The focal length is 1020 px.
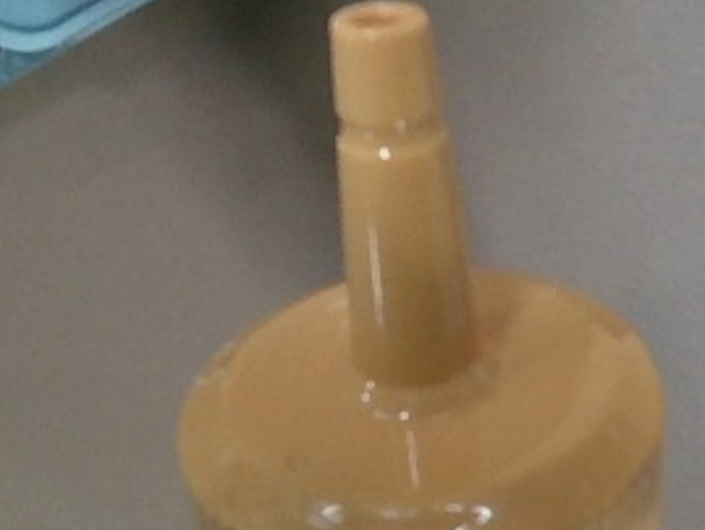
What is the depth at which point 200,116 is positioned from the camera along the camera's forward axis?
1.167 feet

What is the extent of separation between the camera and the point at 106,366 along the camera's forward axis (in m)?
0.410

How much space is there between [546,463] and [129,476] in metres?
0.361

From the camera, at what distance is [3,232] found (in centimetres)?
39.4

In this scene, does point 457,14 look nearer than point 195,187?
Yes

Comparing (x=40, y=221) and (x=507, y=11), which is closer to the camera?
(x=507, y=11)

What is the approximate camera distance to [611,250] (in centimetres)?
33.9

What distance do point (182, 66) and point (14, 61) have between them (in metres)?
0.050

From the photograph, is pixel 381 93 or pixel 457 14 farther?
pixel 457 14

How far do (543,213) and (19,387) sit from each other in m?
0.221

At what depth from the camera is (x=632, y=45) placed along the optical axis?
12.17 inches

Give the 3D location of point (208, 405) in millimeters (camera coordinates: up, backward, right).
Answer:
(-15, -109, -15)

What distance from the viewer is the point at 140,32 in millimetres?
348

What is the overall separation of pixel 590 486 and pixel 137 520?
376mm

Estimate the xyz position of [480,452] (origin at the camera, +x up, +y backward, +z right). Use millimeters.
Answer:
(-18, -95, 12)

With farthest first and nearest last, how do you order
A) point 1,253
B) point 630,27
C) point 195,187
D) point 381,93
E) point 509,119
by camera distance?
point 1,253
point 195,187
point 509,119
point 630,27
point 381,93

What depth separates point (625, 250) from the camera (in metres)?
0.338

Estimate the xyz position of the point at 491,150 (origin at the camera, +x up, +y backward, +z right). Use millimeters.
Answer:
(37, -335, 46)

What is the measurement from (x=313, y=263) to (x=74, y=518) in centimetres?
16.9

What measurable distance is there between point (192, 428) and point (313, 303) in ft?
0.071

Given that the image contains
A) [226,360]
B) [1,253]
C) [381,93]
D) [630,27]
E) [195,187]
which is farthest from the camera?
[1,253]

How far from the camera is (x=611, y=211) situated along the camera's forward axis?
0.333 metres

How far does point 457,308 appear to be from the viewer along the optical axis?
101mm
